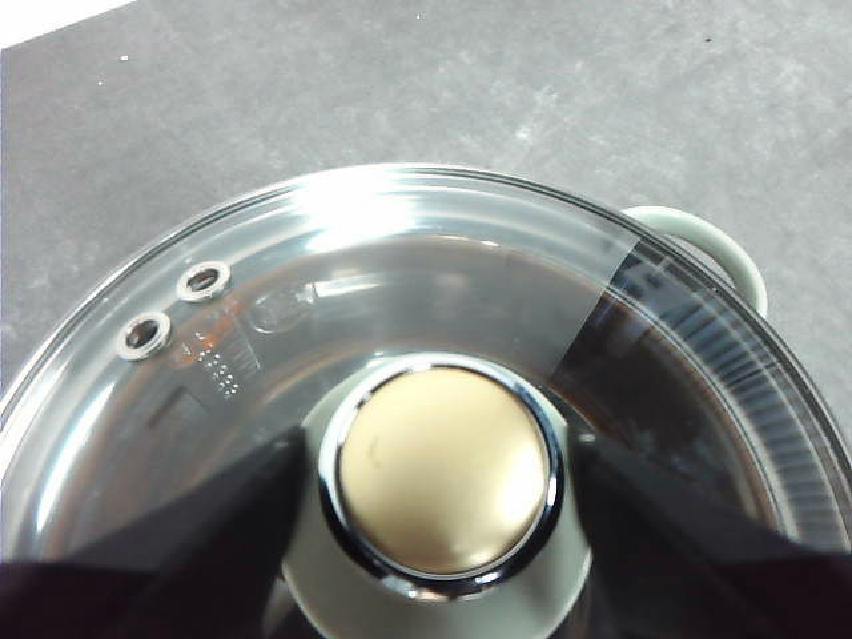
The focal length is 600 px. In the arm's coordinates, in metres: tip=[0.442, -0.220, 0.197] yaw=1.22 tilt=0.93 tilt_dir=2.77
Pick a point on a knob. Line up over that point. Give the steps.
Knob: at (446, 466)
Spot straight below the gripper: (435, 442)
Offset right in the image ≈ 0.001 m
Offset up in the image ≈ -0.012 m
Image right, in the arm's axes = (cos(yaw), sin(yaw)) = (cos(1.22), sin(1.22)) = (0.344, 0.939)
Image up, in the arm's axes = (-sin(yaw), cos(yaw)) = (-0.939, 0.344)
Move = offset right × image right + offset up × image up = 0.001 × (0.344, 0.939) + (-0.012) × (-0.939, 0.344) = (0.012, -0.003) m
Goal = tip + move = (0.442, -0.220) + (0.012, -0.003) = (0.454, -0.223) m
Length of the move = √(0.012² + (-0.003)²) = 0.012 m
Lined up already (within 0.02 m)? 0.012 < 0.02, so yes
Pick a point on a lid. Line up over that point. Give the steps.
Lid: at (401, 266)
Spot straight below the gripper: (435, 442)
Offset right in the image ≈ -0.011 m
Offset up in the image ≈ 0.081 m
Image right, in the arm's axes = (cos(yaw), sin(yaw)) = (cos(1.22), sin(1.22)) = (0.344, 0.939)
Image up, in the arm's axes = (-sin(yaw), cos(yaw)) = (-0.939, 0.344)
Move = offset right × image right + offset up × image up = -0.011 × (0.344, 0.939) + 0.081 × (-0.939, 0.344) = (-0.080, 0.018) m
Goal = tip + move = (0.442, -0.220) + (-0.080, 0.018) = (0.362, -0.202) m
Length of the move = √((-0.080)² + 0.018²) = 0.082 m
Lined up already (within 0.02 m)? 0.082 ≥ 0.02, so no
